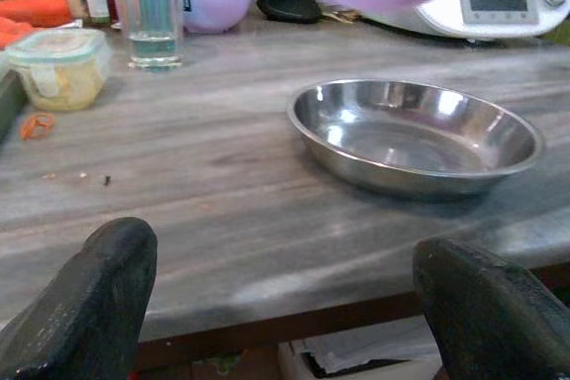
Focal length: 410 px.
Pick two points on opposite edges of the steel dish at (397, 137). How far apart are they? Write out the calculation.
Physical size: about 14.1 cm
Edge pixels: (295, 127), (539, 153)
Apparent size = sqrt((539 - 295)^2 + (153 - 127)^2) = 245 px
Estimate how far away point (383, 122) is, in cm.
30.7
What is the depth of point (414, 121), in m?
0.31
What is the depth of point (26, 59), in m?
0.31
